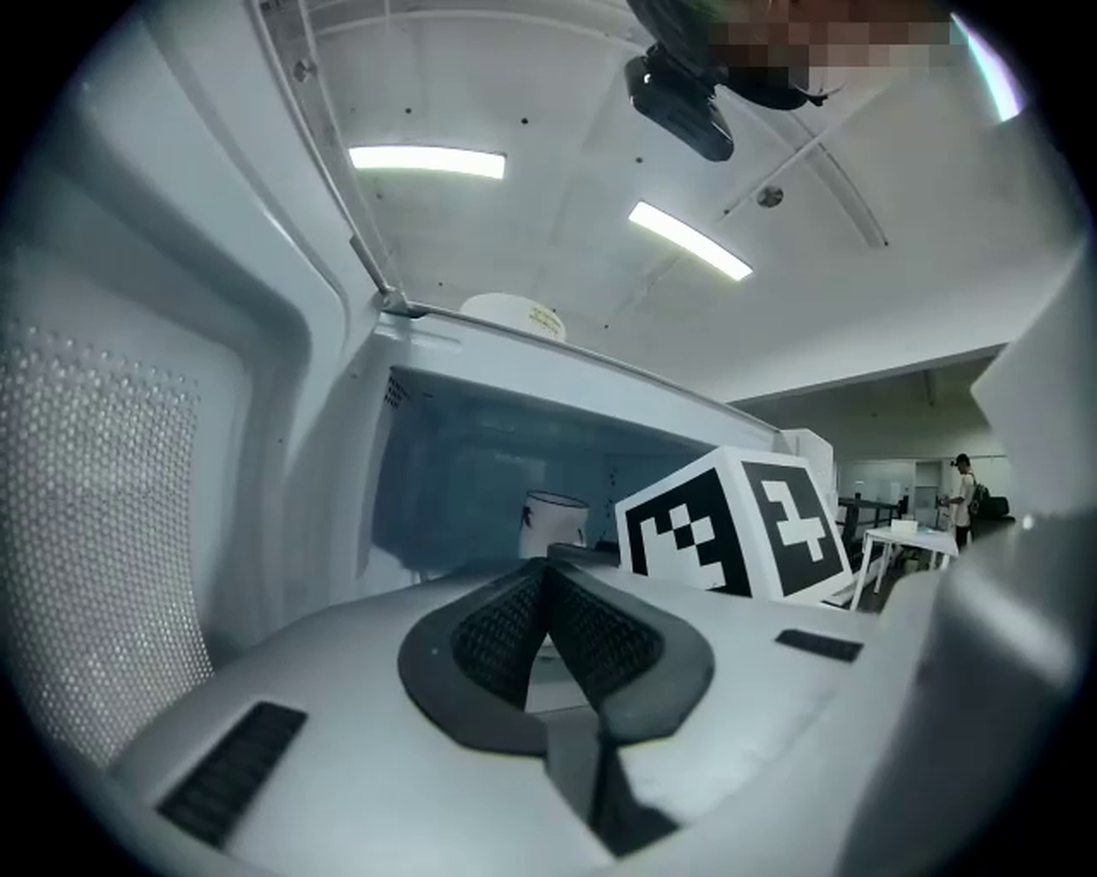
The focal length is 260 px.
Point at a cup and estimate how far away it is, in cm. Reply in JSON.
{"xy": [552, 519], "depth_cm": 26.5}
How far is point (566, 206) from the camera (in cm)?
241.6
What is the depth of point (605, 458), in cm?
43.2
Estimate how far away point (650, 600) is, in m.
0.069
